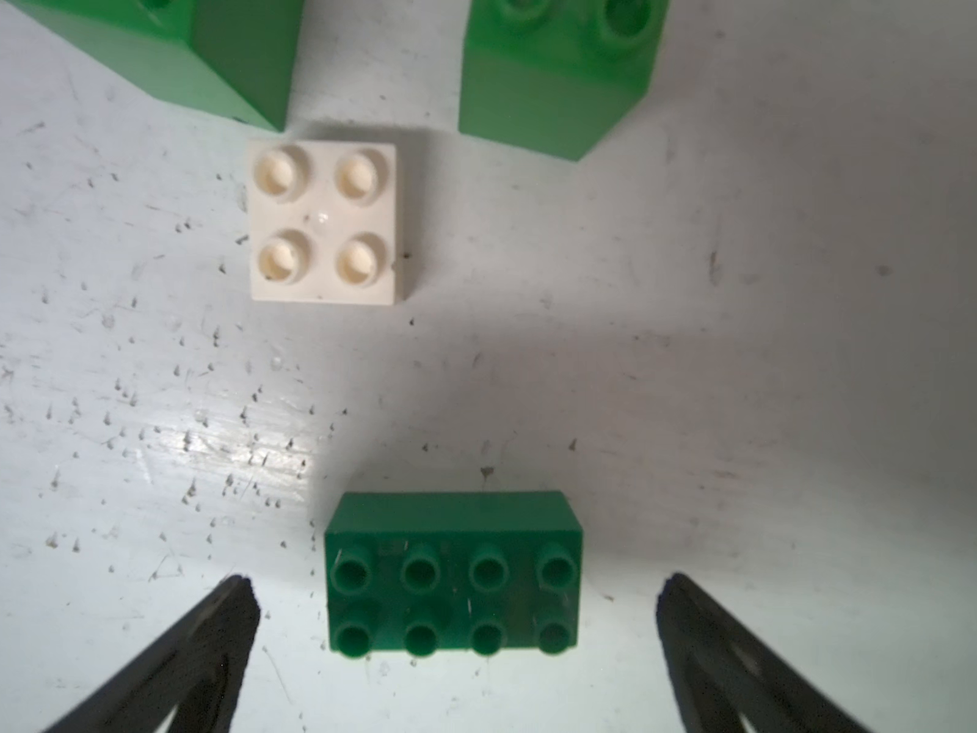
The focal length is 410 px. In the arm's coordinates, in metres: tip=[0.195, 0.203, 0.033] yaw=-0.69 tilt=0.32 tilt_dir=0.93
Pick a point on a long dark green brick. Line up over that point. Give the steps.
Long dark green brick: pixel (453, 575)
Spot straight below the gripper: (460, 582)
Error right in the picture ≈ -0.001 m
Error up in the picture ≈ 0.002 m
Picture right, in the arm's axes = (cos(yaw), sin(yaw)) = (cos(-0.69), sin(-0.69)) = (0.771, -0.637)
Picture up, in the arm's axes = (-sin(yaw), cos(yaw)) = (0.637, 0.771)
Move = error right × picture right + error up × picture up = -0.001 × (0.771, -0.637) + 0.002 × (0.637, 0.771) = (0.001, 0.002) m
Target = tip + move = (0.195, 0.203) + (0.001, 0.002) = (0.196, 0.205) m
Length of the move = √(0.001² + 0.002²) = 0.002 m
Lined up already (within 0.02 m)? 0.002 < 0.02, so yes
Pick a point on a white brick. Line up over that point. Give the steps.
White brick: pixel (325, 222)
Spot straight below the gripper: (460, 582)
Error right in the picture ≈ -0.029 m
Error up in the picture ≈ 0.079 m
Picture right, in the arm's axes = (cos(yaw), sin(yaw)) = (cos(-0.69), sin(-0.69)) = (0.771, -0.637)
Picture up, in the arm's axes = (-sin(yaw), cos(yaw)) = (0.637, 0.771)
Move = error right × picture right + error up × picture up = -0.029 × (0.771, -0.637) + 0.079 × (0.637, 0.771) = (0.028, 0.079) m
Target = tip + move = (0.195, 0.203) + (0.028, 0.079) = (0.223, 0.282) m
Length of the move = √(0.028² + 0.079²) = 0.084 m
Lined up already (within 0.02 m)? 0.084 ≥ 0.02, so no
